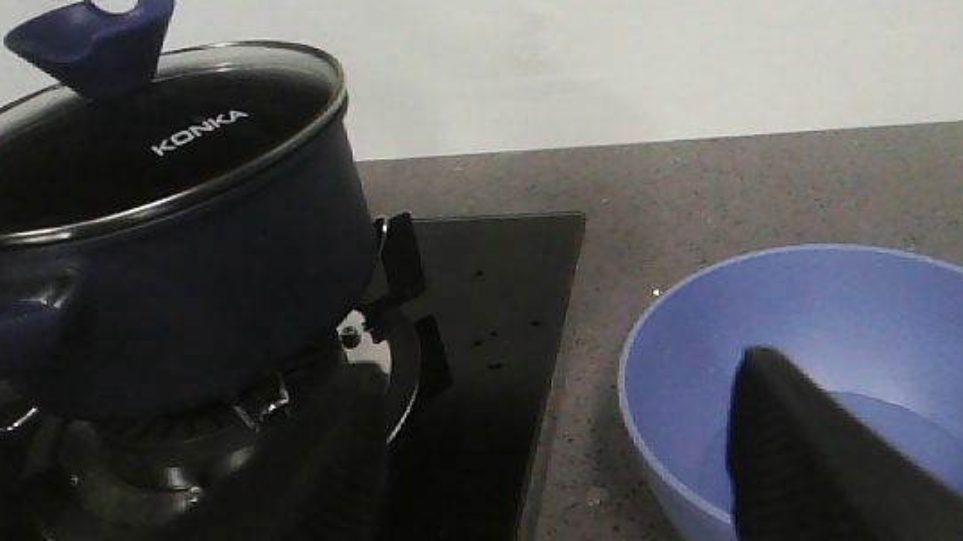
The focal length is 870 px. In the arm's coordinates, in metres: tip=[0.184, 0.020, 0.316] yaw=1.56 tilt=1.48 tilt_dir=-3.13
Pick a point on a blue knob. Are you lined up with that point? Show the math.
Blue knob: pixel (101, 52)
Going straight down, the gripper lands: below the image
Error right in the image ~ -0.168 m
Error up in the image ~ 0.223 m
Image right, in the arm's axes = (cos(yaw), sin(yaw)) = (cos(1.56), sin(1.56)) = (0.011, 1.000)
Image up, in the arm's axes = (-sin(yaw), cos(yaw)) = (-1.000, 0.011)
Move = error right * image right + error up * image up = -0.168 * (0.011, 1.000) + 0.223 * (-1.000, 0.011) = (-0.225, -0.166) m
Goal = tip + move = (0.184, 0.020) + (-0.225, -0.166) = (-0.041, -0.146) m
Length of the move = sqrt((-0.225)**2 + (-0.166)**2) = 0.280 m
Lined up (within 0.02 m)? 0.280 >= 0.02, so no
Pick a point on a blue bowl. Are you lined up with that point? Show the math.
Blue bowl: pixel (944, 359)
Going straight down, the gripper lands: below the image
Error right in the image ~ 0.123 m
Error up in the image ~ 0.180 m
Image right, in the arm's axes = (cos(yaw), sin(yaw)) = (cos(1.56), sin(1.56)) = (0.011, 1.000)
Image up, in the arm's axes = (-sin(yaw), cos(yaw)) = (-1.000, 0.011)
Move = error right * image right + error up * image up = 0.123 * (0.011, 1.000) + 0.180 * (-1.000, 0.011) = (-0.179, 0.125) m
Goal = tip + move = (0.184, 0.020) + (-0.179, 0.125) = (0.005, 0.145) m
Length of the move = sqrt((-0.179)**2 + 0.125**2) = 0.218 m
Lined up (within 0.02 m)? 0.218 >= 0.02, so no
